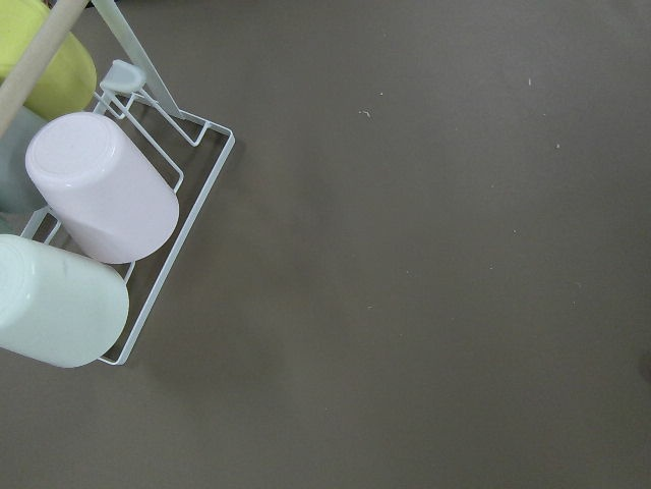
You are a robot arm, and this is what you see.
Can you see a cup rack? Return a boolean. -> true
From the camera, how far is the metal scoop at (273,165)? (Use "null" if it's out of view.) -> null
